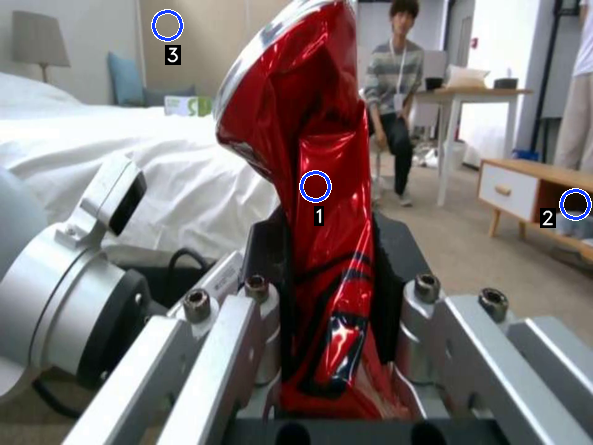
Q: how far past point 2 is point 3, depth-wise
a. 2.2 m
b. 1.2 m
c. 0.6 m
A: a.
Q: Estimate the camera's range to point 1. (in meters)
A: 0.1 m
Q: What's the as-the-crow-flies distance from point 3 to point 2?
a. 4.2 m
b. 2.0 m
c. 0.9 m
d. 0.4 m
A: a.
